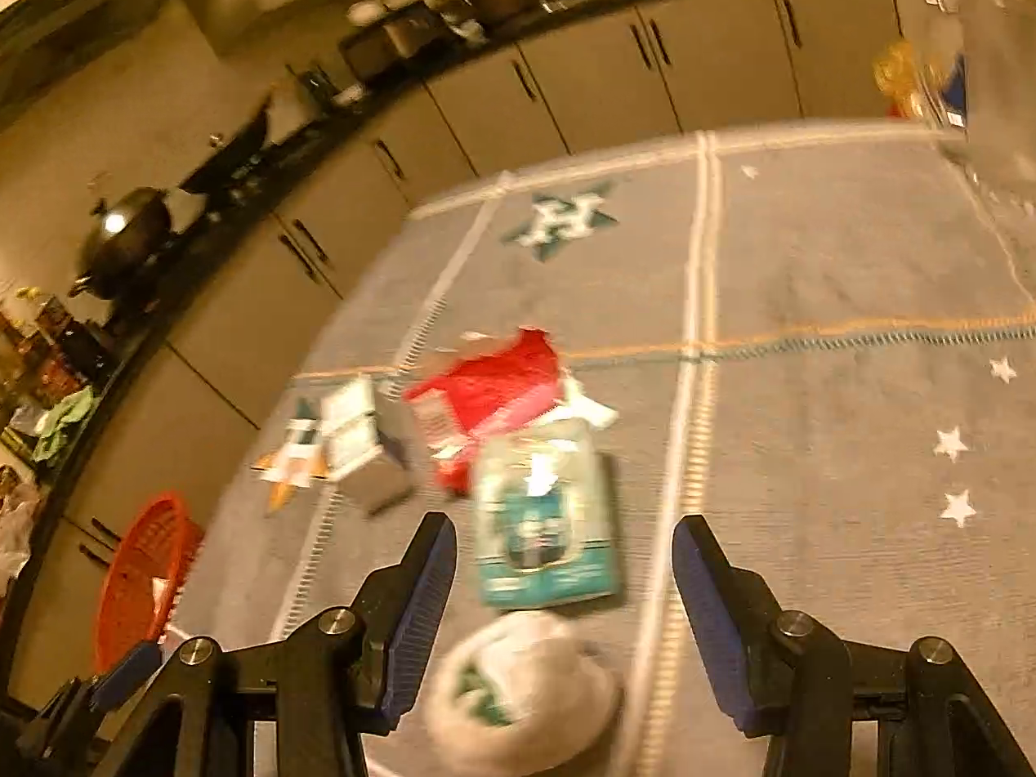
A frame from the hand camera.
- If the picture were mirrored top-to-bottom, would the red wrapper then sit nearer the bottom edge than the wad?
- yes
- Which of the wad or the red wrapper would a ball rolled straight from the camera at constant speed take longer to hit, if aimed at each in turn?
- the red wrapper
